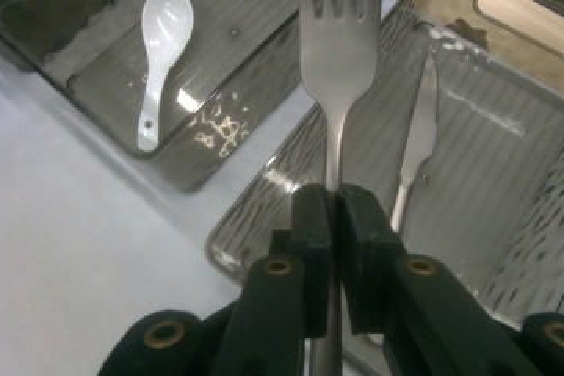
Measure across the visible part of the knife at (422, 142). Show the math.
Real size ≈ 1.9 cm
Endpoints: (408, 140), (433, 145)
Apparent size = √((433 - 408)² + (145 - 140)²) = 25 px
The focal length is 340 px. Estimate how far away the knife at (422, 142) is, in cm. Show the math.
Depth = focal length × real size / apparent size = 340 × 1.9 / 25 = 25.8 cm
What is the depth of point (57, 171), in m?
0.259
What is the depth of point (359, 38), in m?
0.089
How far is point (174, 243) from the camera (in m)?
0.243
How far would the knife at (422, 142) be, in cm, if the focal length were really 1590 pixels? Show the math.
Depth = focal length × real size / apparent size = 1590 × 1.9 / 25 = 120.8 cm
